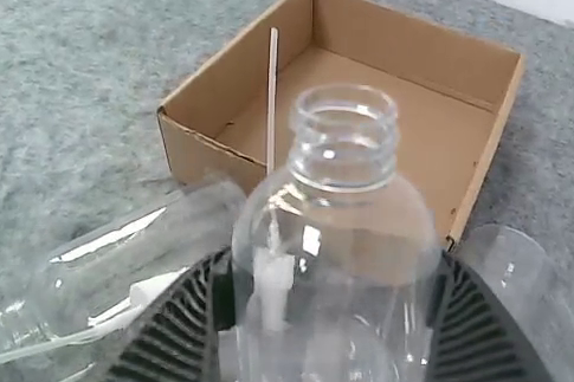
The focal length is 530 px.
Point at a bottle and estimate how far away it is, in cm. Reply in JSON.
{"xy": [335, 245], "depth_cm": 11.2}
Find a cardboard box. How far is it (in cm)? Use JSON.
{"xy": [451, 81], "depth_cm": 35.4}
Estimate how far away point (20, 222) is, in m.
0.265
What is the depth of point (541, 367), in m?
0.086
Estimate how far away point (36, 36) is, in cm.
36.7
